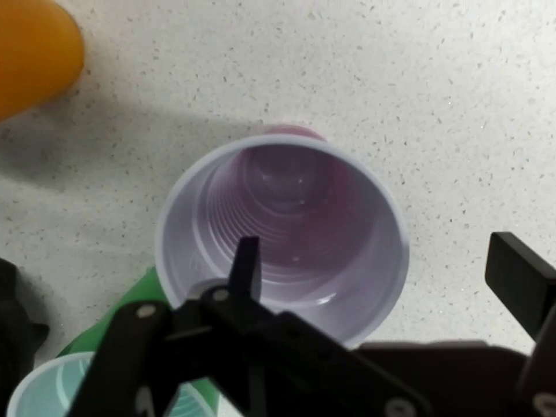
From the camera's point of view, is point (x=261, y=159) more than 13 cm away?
Yes.

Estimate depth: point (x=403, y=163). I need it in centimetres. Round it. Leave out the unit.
27

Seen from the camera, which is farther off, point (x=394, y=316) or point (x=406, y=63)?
point (x=394, y=316)

